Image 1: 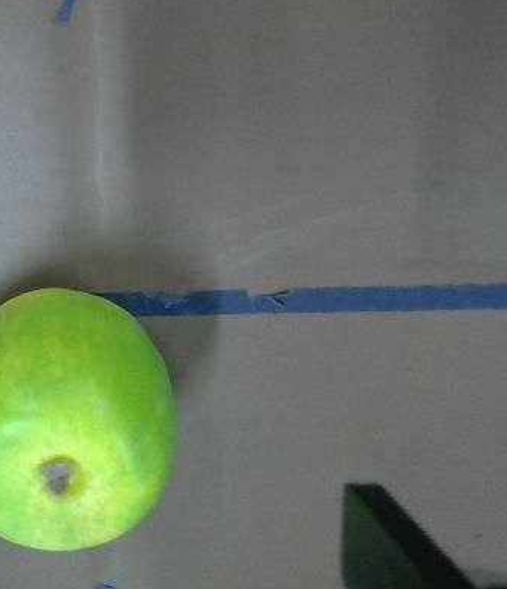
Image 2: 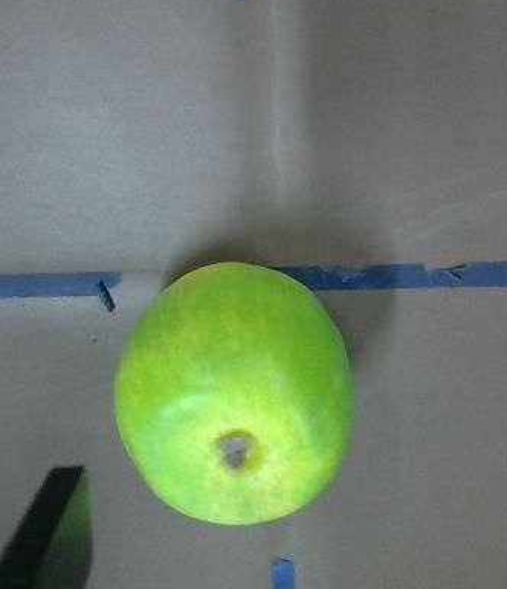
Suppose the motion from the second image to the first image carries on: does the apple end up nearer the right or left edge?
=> left
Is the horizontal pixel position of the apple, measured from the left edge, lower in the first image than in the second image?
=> yes
